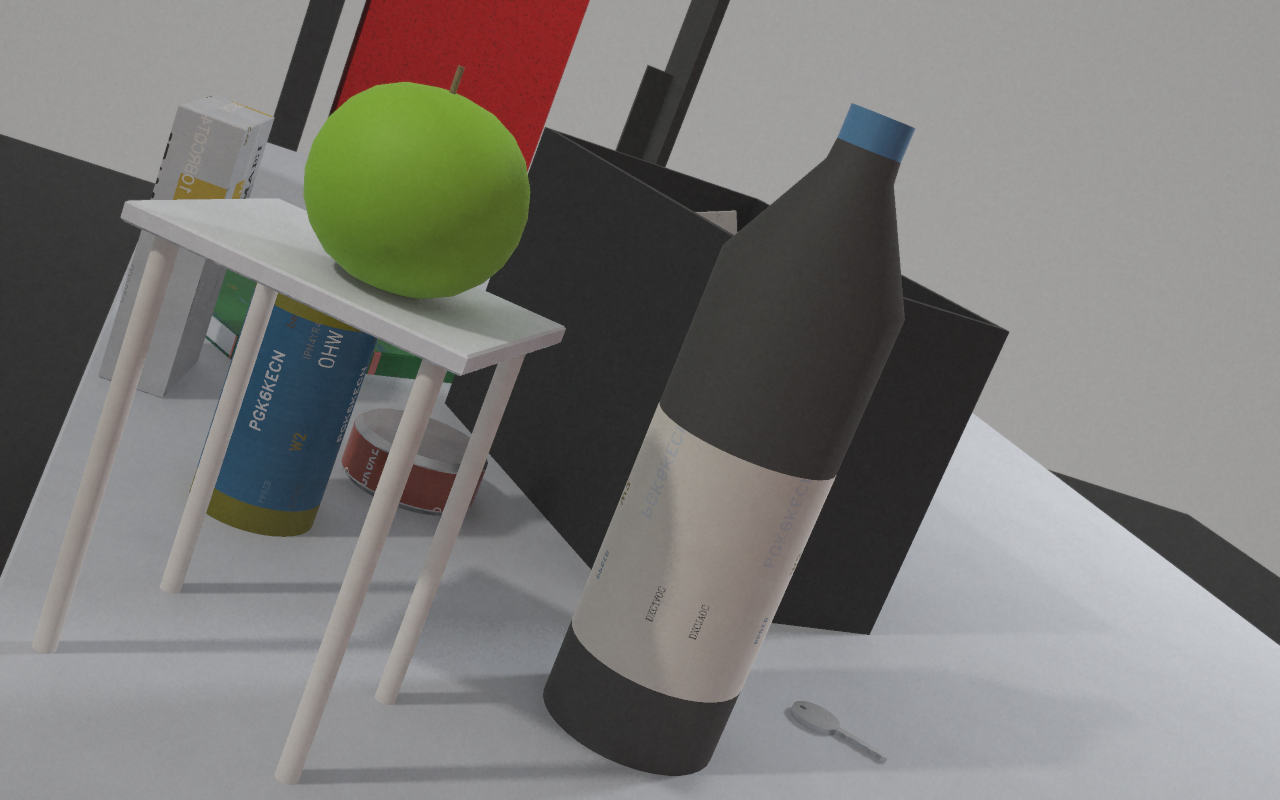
Where along the depth axis is the bottle at (737,462), counting from the camera? Measure in m. Number only. 0.609
The key at (829,726) or point (203,471), farther from camera? key at (829,726)
How far does point (390,488) lie from the point of view of this shot? Measure in m. Number only. 0.504
